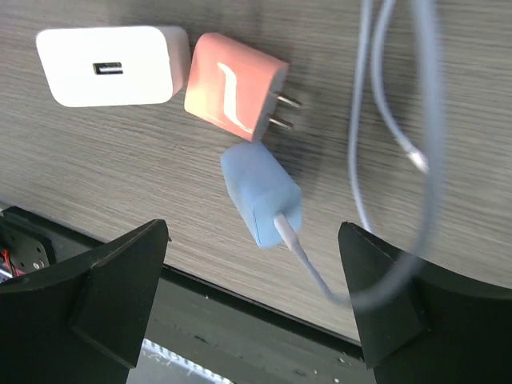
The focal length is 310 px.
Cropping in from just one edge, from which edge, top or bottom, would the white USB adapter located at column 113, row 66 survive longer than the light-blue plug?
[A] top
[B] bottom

[B]

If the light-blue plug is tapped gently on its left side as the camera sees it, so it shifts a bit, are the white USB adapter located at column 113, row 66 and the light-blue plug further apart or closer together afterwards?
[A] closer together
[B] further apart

[B]

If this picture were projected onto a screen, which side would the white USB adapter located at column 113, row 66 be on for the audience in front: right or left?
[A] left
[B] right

[A]

